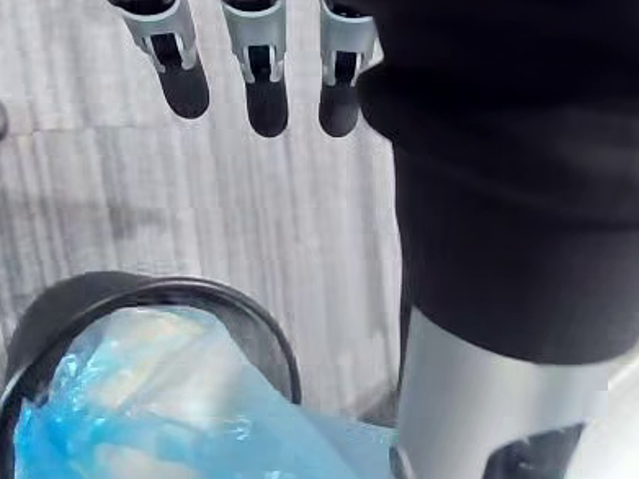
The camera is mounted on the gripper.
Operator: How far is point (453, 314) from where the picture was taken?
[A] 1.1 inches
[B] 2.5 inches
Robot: B
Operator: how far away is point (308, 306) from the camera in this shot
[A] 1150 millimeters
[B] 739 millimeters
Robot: B
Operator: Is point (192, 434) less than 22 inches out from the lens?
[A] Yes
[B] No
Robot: A
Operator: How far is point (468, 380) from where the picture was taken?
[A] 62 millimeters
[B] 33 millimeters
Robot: A
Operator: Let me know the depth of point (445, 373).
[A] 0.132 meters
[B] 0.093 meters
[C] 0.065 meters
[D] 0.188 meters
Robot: C
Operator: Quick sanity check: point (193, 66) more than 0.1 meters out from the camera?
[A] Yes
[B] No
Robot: A
